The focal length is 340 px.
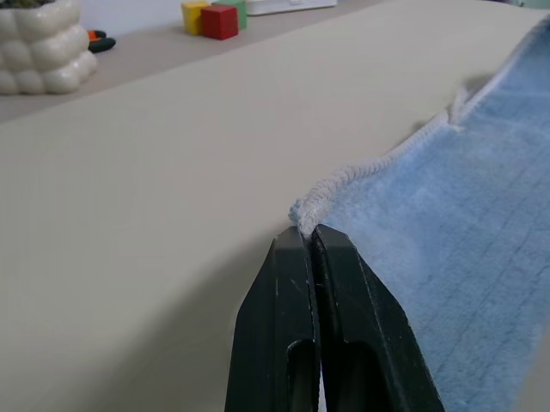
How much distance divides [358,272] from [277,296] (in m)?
0.018

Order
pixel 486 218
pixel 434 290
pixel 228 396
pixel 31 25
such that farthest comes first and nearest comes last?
pixel 31 25 > pixel 486 218 > pixel 434 290 > pixel 228 396

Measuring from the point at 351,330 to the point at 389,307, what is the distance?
11 millimetres

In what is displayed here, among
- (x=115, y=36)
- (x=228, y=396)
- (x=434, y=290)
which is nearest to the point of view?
(x=228, y=396)

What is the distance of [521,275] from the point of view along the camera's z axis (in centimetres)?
13.1

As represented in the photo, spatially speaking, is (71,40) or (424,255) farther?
(71,40)

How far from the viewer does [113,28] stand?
502 millimetres

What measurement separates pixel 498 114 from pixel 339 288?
24.5 cm

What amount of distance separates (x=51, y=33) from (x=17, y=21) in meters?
0.028

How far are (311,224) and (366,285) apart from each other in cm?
2.9

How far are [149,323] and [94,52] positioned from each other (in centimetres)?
44.3

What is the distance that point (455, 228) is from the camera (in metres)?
0.147

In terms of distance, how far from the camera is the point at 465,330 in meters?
0.112

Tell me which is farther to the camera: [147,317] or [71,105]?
[71,105]

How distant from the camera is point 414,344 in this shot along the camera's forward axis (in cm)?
6.0

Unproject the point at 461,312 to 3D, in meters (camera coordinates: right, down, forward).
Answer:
(0.064, 0.037, 0.117)

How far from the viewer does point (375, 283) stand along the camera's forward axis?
0.229 ft

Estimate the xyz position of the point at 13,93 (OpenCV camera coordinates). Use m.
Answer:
(-0.280, -0.121, 0.353)

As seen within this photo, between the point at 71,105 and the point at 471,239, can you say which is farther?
the point at 71,105

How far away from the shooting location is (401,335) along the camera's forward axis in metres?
0.061

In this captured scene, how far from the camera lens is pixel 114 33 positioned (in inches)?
19.98

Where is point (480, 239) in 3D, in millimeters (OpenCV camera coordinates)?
(87, 14, 144)

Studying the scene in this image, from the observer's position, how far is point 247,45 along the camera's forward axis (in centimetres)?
47.2
